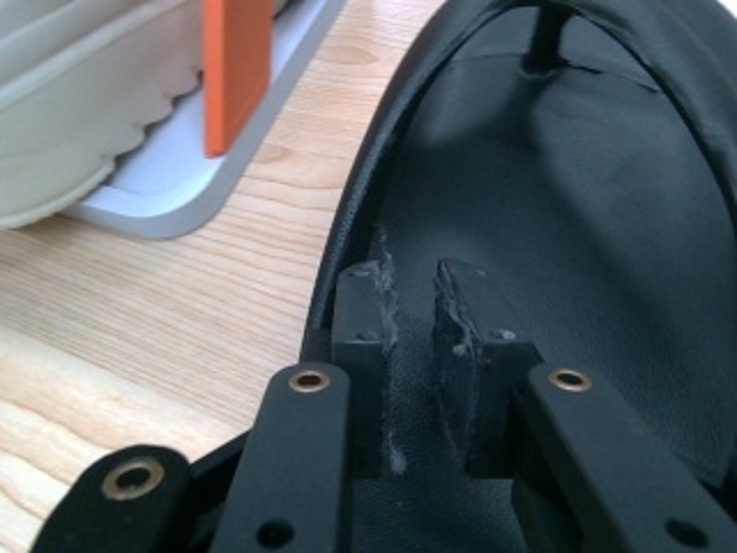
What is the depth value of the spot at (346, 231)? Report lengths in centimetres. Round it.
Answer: 11
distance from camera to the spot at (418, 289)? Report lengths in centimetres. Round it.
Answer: 14
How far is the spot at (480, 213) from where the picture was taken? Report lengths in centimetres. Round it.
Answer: 16
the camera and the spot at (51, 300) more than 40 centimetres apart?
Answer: no
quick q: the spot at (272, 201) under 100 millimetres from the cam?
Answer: no
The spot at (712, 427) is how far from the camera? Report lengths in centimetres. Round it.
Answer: 10
